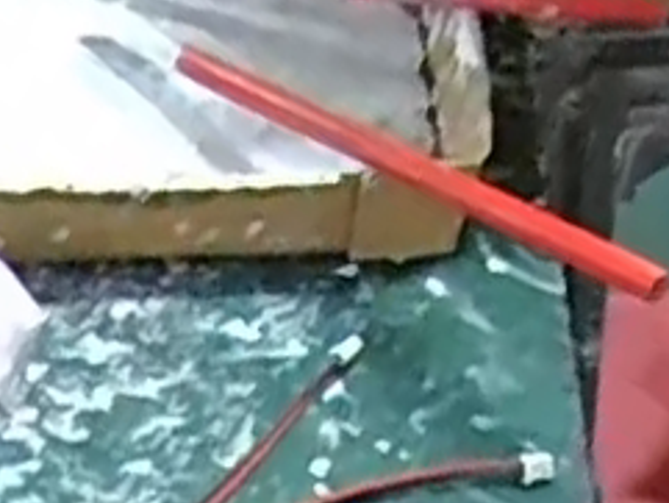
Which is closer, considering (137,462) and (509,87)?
(137,462)

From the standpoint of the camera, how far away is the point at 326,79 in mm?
578

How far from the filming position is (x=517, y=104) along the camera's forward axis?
0.542m

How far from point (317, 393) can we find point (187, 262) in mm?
69

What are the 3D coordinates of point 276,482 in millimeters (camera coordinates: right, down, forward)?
(-16, 63, 434)

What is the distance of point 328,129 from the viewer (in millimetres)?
480

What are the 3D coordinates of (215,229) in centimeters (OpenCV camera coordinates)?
(-3.7, -0.7, 48.8)

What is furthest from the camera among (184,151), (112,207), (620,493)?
(620,493)

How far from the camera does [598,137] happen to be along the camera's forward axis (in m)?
0.627

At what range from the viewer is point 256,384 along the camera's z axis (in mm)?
461

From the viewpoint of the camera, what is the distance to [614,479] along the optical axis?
3.299 feet

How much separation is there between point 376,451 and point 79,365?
0.307 feet

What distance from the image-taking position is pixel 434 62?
0.563 metres

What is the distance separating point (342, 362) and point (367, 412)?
0.063 ft

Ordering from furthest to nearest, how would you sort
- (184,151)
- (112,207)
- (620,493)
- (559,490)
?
1. (620,493)
2. (184,151)
3. (112,207)
4. (559,490)

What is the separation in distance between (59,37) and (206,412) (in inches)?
7.73

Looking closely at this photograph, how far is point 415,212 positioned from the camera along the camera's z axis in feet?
1.568

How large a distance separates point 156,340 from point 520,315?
110 mm

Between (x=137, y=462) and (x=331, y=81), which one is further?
(x=331, y=81)

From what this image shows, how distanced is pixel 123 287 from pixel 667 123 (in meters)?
0.243

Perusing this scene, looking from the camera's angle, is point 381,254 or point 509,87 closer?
point 381,254

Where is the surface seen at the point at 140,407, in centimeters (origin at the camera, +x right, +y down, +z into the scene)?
(-5.6, 4.5, 45.6)

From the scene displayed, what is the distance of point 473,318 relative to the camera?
47.8 centimetres
